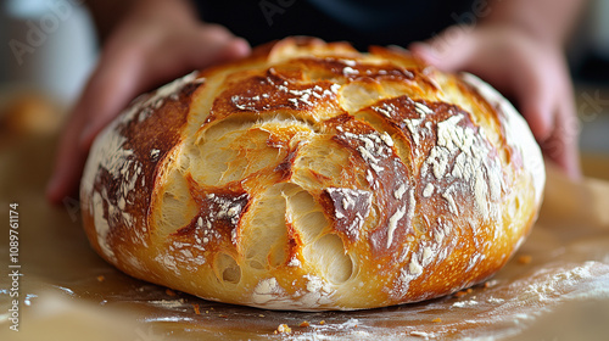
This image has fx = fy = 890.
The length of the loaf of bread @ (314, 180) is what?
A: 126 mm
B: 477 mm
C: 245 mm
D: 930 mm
C

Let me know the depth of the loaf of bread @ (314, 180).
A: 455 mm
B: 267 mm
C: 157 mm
A

